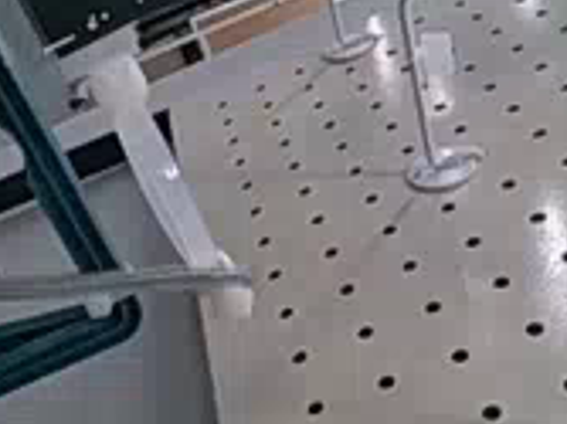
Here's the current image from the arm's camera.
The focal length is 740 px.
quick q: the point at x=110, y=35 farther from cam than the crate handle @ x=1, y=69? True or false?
true
